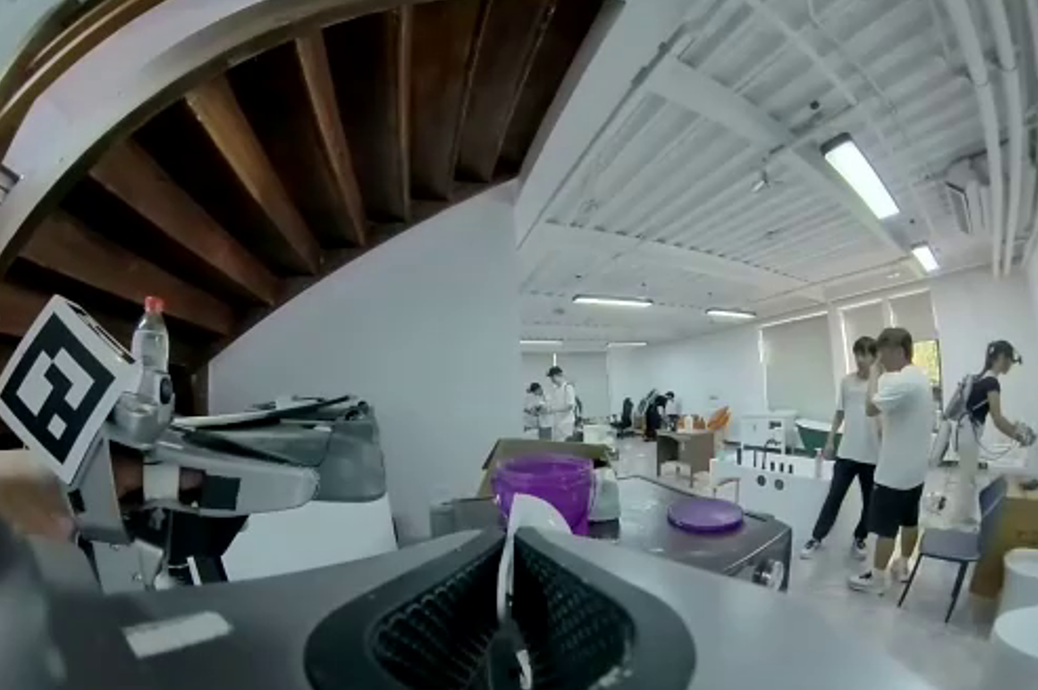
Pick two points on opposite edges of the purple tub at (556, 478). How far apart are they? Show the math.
True span: about 15.0 cm
Edge pixels: (494, 481), (590, 496)
Apparent span = sqrt((590 - 494)^2 + (496 - 481)^2) = 97 px
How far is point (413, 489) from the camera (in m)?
1.583
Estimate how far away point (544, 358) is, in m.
5.237
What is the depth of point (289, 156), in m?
0.802
